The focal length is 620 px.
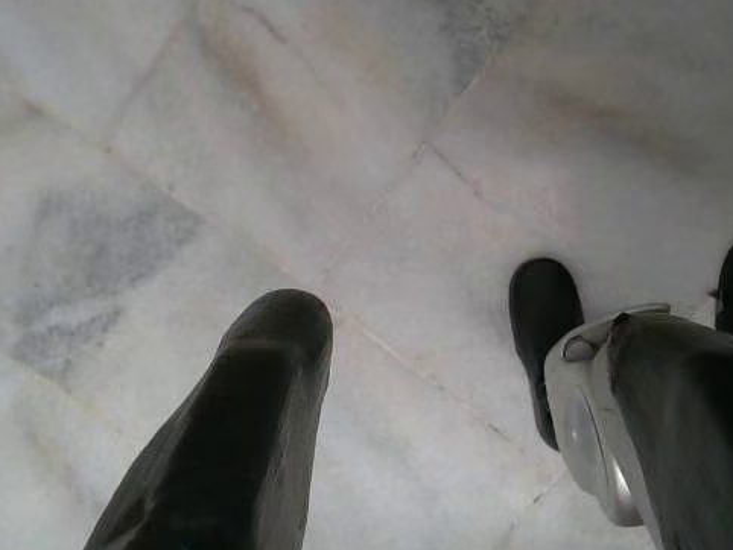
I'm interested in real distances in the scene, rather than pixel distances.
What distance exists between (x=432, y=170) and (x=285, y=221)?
163 millimetres

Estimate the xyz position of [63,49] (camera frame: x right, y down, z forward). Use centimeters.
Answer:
(-32.2, -24.1, 67.8)

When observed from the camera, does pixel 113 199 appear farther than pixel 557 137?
Yes

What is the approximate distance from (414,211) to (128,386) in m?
0.37

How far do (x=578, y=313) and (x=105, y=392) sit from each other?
52.0 cm

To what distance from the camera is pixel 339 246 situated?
65.1 centimetres

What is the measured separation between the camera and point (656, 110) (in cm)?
58.3

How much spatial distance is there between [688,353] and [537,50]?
0.58 meters

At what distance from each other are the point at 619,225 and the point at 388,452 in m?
0.34

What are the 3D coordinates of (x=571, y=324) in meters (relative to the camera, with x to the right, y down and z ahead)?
(0.197, 0.048, 0.583)

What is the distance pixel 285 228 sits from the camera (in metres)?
0.66

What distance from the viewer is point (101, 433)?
720 millimetres

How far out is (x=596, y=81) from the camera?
1.936 feet

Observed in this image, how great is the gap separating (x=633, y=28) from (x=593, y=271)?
0.796 feet

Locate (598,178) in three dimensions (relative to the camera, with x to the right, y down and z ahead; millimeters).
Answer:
(232, -97, 600)

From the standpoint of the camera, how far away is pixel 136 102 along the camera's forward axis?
0.67 metres

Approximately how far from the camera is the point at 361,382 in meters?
0.66

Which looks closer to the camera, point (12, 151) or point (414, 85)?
point (414, 85)

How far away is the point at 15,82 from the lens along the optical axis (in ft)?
2.27

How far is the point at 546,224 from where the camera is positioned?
0.61m

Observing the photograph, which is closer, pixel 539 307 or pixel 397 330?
pixel 539 307
